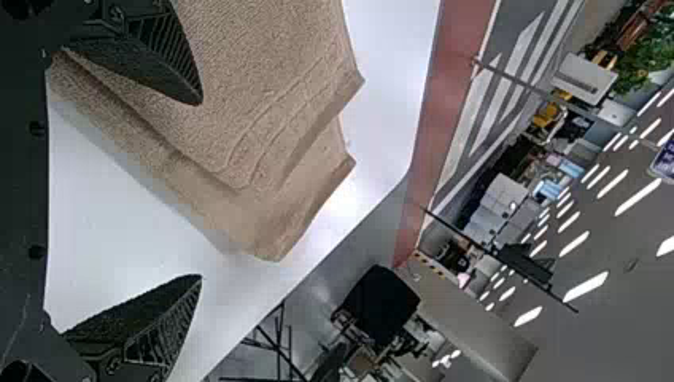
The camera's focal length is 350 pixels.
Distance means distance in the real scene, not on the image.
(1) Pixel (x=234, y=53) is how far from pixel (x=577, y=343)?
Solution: Around 6.00 metres
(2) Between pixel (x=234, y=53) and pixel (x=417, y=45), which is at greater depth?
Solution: Pixel (x=417, y=45)
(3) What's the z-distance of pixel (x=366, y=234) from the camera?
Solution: Around 3.79 metres
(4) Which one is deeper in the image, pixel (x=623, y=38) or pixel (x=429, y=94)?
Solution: Pixel (x=623, y=38)
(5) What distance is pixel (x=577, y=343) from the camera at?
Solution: Around 4.68 metres
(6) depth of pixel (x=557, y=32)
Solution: Around 5.03 metres
